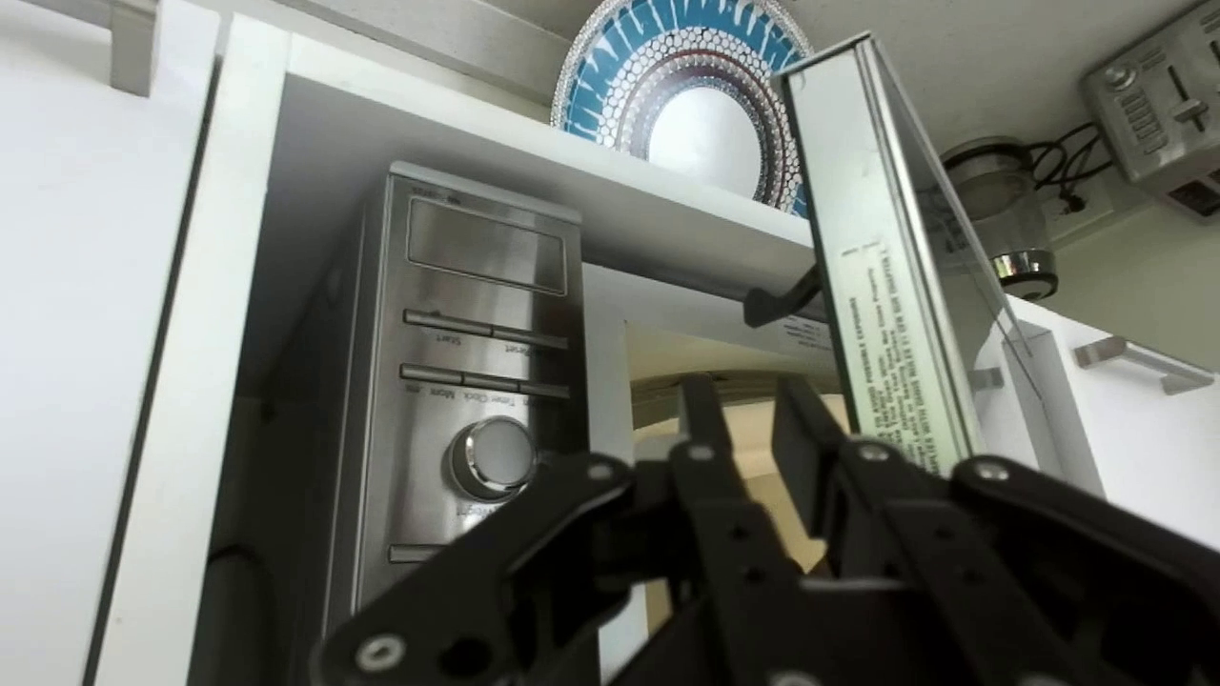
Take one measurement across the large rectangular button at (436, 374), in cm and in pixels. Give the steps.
Real size ≈ 2.2 cm
Endpoints: (399, 370), (461, 378)
Size in the image = √((461 − 399)² + (378 − 370)²) = 63 px
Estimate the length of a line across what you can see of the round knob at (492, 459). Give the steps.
Real size ≈ 2.9 cm
Endpoints: (453, 475), (532, 443)
Size in the image = √((532 − 453)² + (475 − 443)²) = 85 px
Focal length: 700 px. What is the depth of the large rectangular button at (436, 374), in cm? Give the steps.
Depth = focal length × real size ÷ size in the image = 700 × 2.2 ÷ 63 = 24.4 cm
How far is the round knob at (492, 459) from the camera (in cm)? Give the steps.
Depth = focal length × real size ÷ size in the image = 700 × 2.9 ÷ 85 = 23.9 cm
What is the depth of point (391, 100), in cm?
27.3
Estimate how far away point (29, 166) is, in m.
0.199
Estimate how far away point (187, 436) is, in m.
0.196
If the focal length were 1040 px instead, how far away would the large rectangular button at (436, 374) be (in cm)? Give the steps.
Depth = focal length × real size ÷ size in the image = 1040 × 2.2 ÷ 63 = 36.3 cm
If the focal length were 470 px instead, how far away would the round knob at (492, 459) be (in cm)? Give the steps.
Depth = focal length × real size ÷ size in the image = 470 × 2.9 ÷ 85 = 16.0 cm
